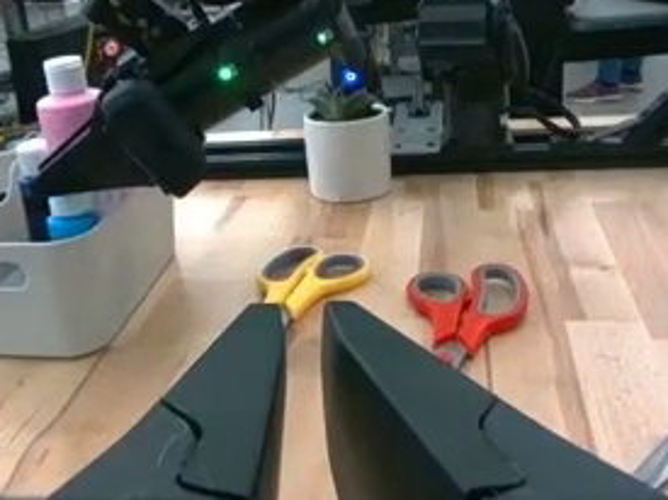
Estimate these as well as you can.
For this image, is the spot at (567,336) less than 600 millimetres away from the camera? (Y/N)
Y
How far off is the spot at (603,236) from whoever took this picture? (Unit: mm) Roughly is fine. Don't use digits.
six hundred five millimetres
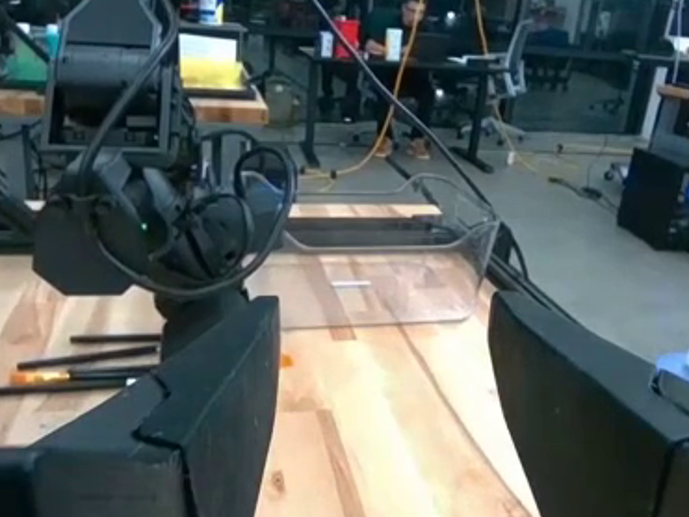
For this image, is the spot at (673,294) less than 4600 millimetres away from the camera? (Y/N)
Y
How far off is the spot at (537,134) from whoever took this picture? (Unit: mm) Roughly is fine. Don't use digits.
four thousand eight hundred thirty-seven millimetres
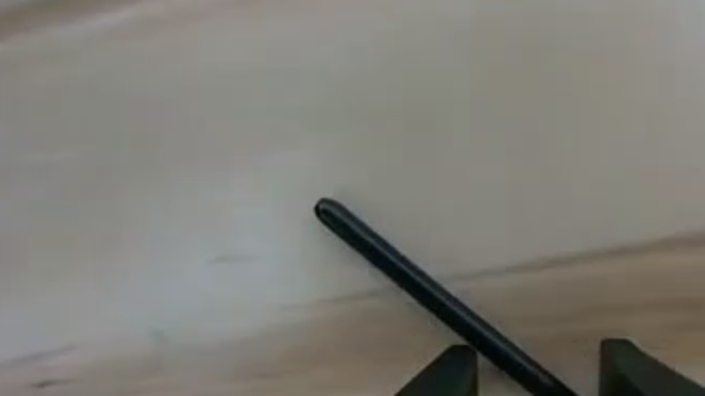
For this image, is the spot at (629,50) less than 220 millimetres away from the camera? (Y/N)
Y
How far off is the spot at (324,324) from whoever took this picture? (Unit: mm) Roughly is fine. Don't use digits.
one hundred fifteen millimetres
